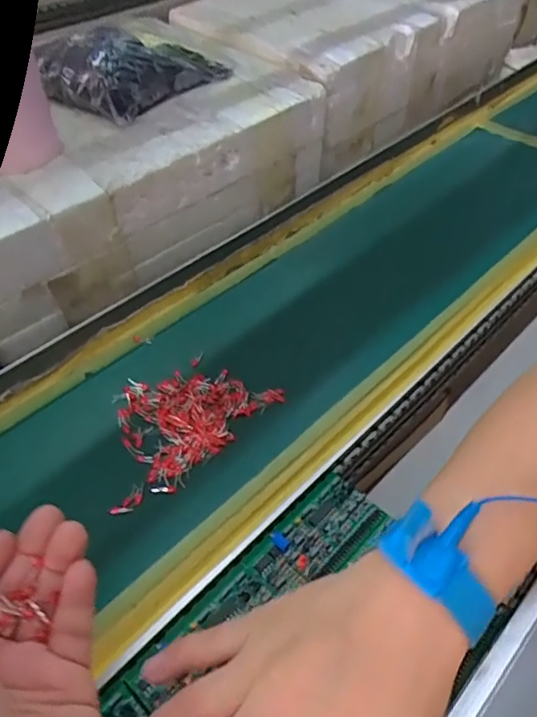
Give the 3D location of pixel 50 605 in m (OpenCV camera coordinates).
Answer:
(-0.094, 0.106, 0.245)

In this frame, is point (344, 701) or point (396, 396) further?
point (396, 396)

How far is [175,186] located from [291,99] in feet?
0.605

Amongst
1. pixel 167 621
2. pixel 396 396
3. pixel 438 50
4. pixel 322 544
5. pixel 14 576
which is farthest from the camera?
pixel 438 50

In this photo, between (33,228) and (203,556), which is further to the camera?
(33,228)

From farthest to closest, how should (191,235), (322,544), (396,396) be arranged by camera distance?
(191,235) > (396,396) > (322,544)

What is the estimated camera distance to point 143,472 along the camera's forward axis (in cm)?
36.4

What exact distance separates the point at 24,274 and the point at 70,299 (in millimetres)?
58

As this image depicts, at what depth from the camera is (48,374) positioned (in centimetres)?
41.6

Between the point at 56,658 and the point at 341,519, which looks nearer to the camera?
the point at 56,658

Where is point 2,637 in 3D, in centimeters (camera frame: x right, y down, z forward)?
(-10.9, 11.5, 23.5)

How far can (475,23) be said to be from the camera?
2.776 feet

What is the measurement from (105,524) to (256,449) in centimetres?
10.5

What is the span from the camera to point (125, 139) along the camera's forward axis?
22.05 inches

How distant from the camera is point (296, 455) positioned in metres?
0.370

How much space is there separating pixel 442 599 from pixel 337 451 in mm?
153

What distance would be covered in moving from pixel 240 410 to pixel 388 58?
559 millimetres

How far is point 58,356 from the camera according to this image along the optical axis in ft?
1.381

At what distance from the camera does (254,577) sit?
325 mm

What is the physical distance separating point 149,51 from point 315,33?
0.251 metres

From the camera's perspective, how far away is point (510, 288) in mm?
484

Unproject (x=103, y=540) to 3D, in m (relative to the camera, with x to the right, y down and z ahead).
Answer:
(-0.097, 0.107, 0.336)

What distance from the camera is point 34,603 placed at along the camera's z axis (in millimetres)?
245
